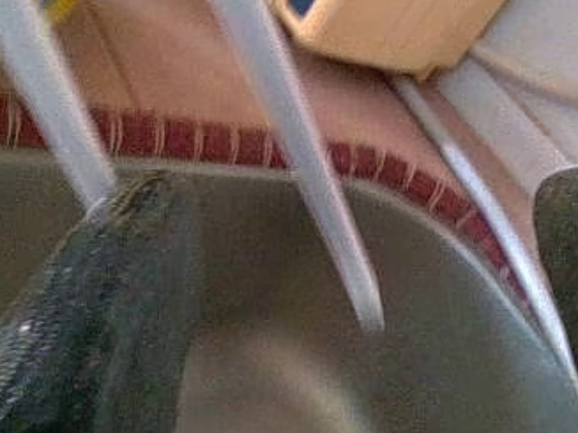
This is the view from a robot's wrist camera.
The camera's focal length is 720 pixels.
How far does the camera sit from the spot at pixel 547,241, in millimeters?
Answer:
99
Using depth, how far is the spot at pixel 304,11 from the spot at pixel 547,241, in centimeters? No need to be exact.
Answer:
29
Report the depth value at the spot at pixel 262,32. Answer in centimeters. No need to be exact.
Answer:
9
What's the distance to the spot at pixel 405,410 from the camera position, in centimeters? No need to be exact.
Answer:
40
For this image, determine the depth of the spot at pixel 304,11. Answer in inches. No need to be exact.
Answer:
14
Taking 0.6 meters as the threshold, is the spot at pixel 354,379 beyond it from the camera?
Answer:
No.
